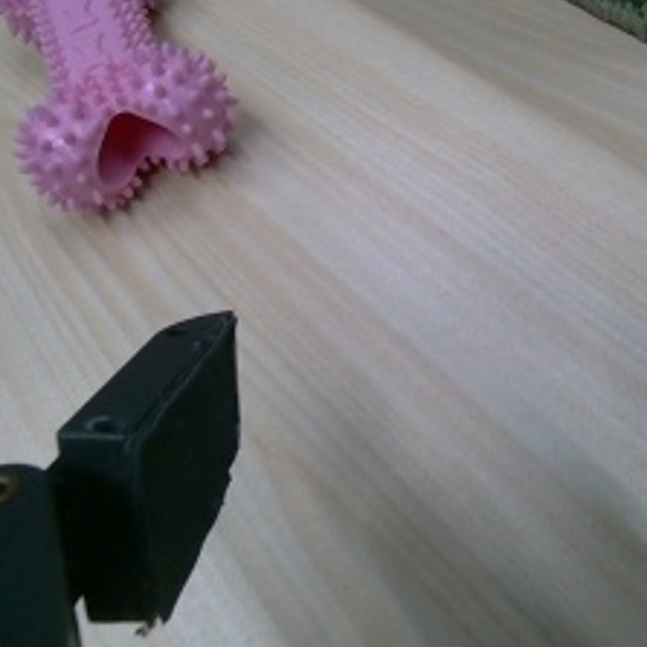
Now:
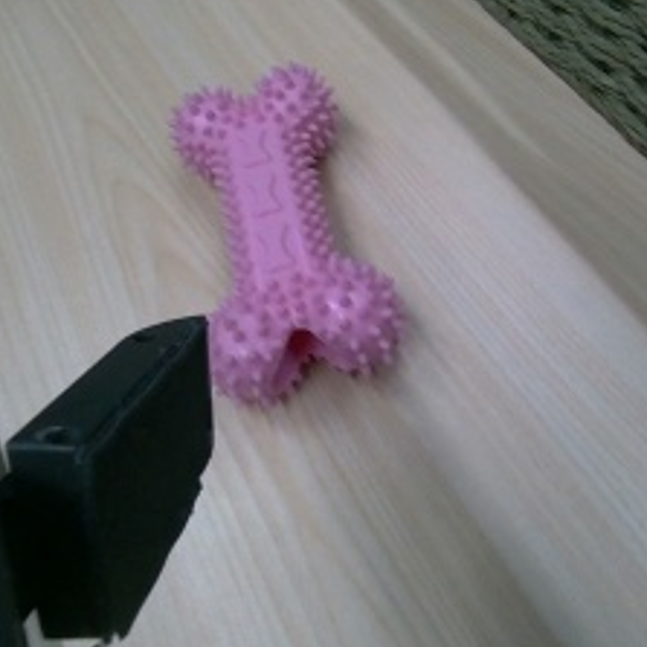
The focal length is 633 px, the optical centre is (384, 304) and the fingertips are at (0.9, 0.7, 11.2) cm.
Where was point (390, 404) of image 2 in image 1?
[237, 193]
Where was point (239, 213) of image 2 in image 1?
[54, 34]
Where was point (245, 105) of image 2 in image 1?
out of view
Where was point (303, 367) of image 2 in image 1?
[141, 173]
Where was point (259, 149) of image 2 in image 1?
out of view
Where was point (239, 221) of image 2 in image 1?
[55, 41]
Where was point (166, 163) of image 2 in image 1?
[3, 50]
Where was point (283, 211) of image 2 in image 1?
[99, 23]
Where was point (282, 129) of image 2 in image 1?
out of view
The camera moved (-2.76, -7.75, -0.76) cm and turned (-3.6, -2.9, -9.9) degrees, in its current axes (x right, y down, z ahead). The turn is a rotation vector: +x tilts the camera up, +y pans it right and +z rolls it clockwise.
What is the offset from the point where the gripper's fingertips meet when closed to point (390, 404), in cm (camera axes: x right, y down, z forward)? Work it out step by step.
In image 1: (237, 193)
Lens distortion: small
Without the rotation = (237, 193) rotated by (3.6, 2.9, 9.9) degrees = (293, 132)
Shift in y = 132 - 404 = -272 px
Pixels from centre = 132 - 304 = -172 px
Depth = (focal length · move down - pixels from centre · move ahead) / shift = (633 · (-7.75) - (-172) · (-0.76)) / (-272) = (-4905.75 - 130.72) / (-272) = -5036.47 / (-272) = 18.5 cm
Right of the camera = (x - centre x) · depth / focal length = (390 - 384) · 18.5 / 633 = 0.2 cm
Down from the camera = (y - centre y) · depth / focal length = (404 - 304) · 18.5 / 633 = 2.9 cm
Offset = (right, down, depth) - fingertips = (0.2, 2.9, 18.5) - (0.9, 0.7, 11.2) = (-0.7, 2.2, 7.3) cm
Between the fingers? no
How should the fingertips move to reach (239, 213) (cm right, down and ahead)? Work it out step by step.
In image 1: (54, 34)
Lens distortion: small
Without the rotation = (54, 34) rotated by (3.6, 2.9, 9.9) degrees = (138, -58)
Shift in y = -58 - 213 = -271 px
Pixels from centre = -58 - 304 = -362 px
Depth = (focal length · move down - pixels from centre · move ahead) / shift = (633 · (-7.75) - (-362) · (-0.76)) / (-271) = (-4905.75 - 275.12) / (-271) = -5180.87 / (-271) = 19.1 cm
Right of the camera = (x - centre x) · depth / focal length = (239 - 384) · 19.1 / 633 = -4.4 cm
Down from the camera = (y - centre y) · depth / focal length = (213 - 304) · 19.1 / 633 = -2.7 cm
Offset = (right, down, depth) - fingertips = (-4.4, -2.7, 19.1) - (0.9, 0.7, 11.2) = (-5.3, -3.4, 7.9) cm
Between the fingers? no
